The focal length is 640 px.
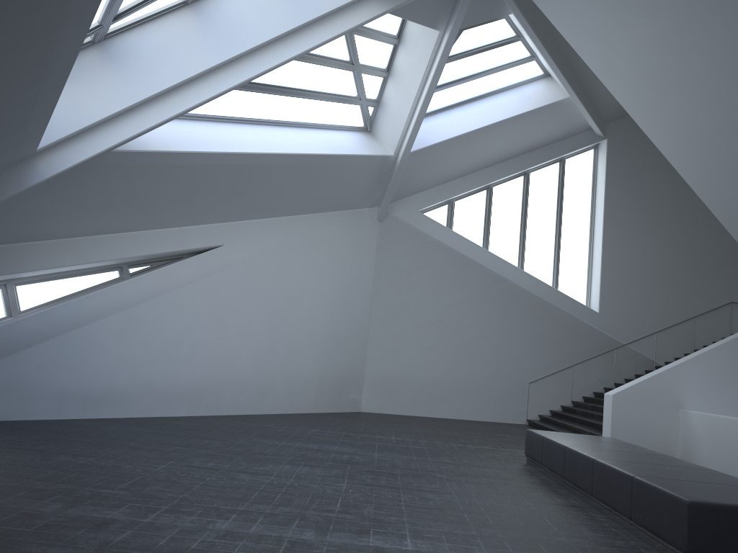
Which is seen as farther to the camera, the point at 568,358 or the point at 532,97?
the point at 568,358

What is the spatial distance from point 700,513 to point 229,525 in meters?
3.90

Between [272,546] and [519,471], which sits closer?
[272,546]

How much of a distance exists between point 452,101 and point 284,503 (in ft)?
47.7

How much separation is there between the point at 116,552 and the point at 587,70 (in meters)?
17.9

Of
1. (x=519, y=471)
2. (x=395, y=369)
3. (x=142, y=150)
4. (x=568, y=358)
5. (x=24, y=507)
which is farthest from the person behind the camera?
(x=568, y=358)

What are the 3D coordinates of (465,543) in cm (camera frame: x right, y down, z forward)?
(82, 228, 545)

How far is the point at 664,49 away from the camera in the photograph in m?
10.7

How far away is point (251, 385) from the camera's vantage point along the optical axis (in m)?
14.5

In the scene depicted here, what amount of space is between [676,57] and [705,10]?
1.65 m

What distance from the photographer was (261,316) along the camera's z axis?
14.8m

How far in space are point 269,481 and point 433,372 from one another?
1211cm

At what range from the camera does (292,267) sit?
51.4 feet

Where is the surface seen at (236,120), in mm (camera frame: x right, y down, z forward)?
(-2791, -3275, 13413)

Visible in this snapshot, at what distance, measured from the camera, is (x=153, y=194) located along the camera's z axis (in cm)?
1179

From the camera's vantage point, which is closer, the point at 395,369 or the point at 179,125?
the point at 179,125

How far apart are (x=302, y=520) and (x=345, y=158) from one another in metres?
11.1

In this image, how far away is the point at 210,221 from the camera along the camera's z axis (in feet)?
44.9

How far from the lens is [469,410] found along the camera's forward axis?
62.8 feet

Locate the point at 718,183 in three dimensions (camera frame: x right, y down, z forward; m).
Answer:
(7.25, -1.92, 13.25)

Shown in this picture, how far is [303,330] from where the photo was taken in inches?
631

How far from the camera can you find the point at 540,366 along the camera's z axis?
19.9 m

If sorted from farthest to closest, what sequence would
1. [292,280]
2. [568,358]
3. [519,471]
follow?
[568,358], [292,280], [519,471]
